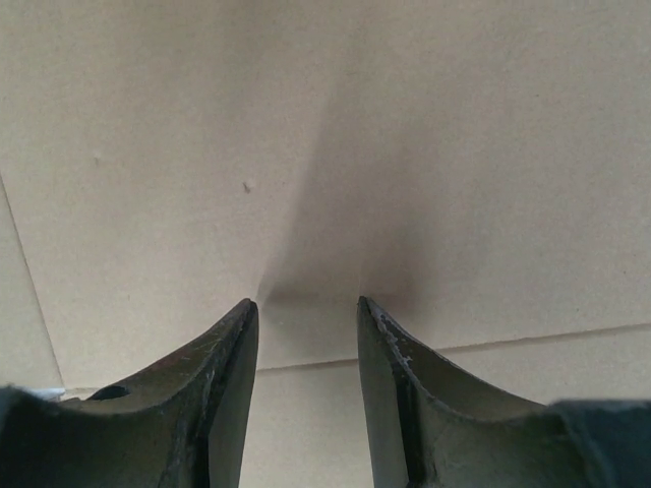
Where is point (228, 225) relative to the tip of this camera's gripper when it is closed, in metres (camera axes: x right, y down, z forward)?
(-0.028, -0.028, 0.005)

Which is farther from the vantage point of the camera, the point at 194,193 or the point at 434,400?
the point at 194,193

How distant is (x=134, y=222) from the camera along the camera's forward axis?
0.519ft

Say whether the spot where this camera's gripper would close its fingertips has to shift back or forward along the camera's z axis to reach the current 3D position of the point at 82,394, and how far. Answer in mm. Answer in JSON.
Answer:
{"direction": "forward", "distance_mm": 25}

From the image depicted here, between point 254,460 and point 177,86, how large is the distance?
0.141 m

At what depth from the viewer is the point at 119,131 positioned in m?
0.153

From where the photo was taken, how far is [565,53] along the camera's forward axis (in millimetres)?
129

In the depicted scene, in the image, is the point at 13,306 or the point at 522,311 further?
the point at 13,306

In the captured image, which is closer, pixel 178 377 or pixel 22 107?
pixel 178 377

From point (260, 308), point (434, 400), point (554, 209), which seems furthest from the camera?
point (260, 308)

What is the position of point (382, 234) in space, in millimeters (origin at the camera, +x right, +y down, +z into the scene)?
(19, -3, 146)

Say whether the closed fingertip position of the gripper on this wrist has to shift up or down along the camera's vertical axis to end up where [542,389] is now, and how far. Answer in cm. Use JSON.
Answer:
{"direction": "down", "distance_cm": 2.8}

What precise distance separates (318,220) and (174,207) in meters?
0.052

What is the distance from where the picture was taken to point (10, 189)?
0.533 feet

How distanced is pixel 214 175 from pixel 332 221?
0.044 meters

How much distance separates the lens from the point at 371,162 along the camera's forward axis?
0.468 feet

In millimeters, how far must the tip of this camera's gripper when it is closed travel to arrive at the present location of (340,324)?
14

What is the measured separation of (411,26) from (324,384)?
123mm

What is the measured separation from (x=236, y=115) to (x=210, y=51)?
0.073 feet

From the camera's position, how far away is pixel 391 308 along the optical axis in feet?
0.493

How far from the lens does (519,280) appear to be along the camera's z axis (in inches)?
5.60

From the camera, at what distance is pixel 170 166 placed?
15.3 cm

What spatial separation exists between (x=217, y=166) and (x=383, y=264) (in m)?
0.066

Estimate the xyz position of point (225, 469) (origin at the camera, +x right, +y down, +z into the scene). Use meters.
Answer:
(-0.021, 0.047, 0.092)

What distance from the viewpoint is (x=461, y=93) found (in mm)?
135

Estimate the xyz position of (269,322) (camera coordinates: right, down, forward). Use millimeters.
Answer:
(-20, 28, 159)

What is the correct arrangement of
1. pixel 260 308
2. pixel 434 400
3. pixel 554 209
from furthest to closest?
1. pixel 260 308
2. pixel 554 209
3. pixel 434 400
